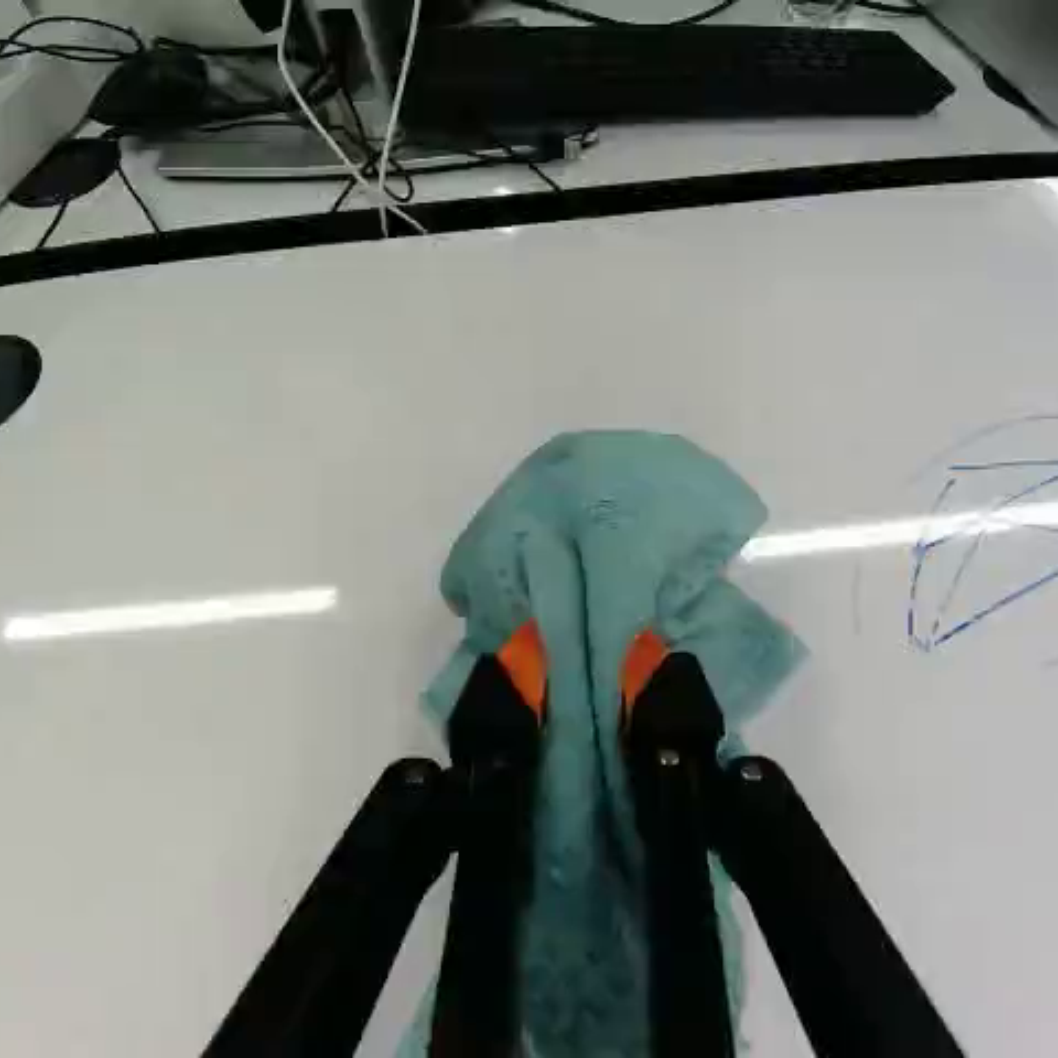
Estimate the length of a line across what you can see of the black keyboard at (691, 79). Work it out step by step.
Actual size: about 43.0 cm
Edges: (408, 79), (946, 79)
Apparent size = 946 - 408 = 538 px
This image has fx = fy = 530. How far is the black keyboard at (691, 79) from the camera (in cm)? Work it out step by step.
Depth = focal length * actual size / apparent size = 530 * 43.0 / 538 = 42.4 cm
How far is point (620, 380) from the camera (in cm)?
32.5
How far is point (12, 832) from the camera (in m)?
0.220
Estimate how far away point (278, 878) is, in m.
0.216
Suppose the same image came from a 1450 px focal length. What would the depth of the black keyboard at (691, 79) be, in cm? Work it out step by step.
Depth = focal length * actual size / apparent size = 1450 * 43.0 / 538 = 115.9 cm
